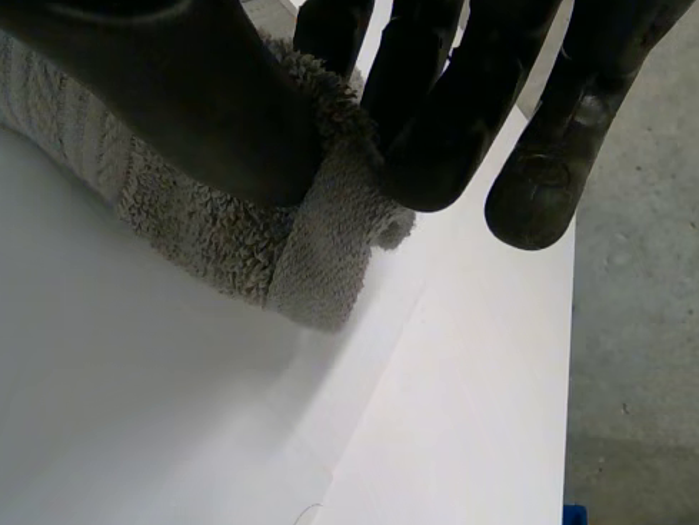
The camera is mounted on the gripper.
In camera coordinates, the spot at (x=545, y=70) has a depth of 59 cm.
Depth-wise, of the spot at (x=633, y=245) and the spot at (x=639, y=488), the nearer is the spot at (x=633, y=245).
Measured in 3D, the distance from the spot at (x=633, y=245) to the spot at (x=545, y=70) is 23 cm.
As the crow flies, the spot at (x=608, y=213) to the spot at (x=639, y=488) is 43 cm.
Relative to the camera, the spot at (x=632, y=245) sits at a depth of 65 cm.
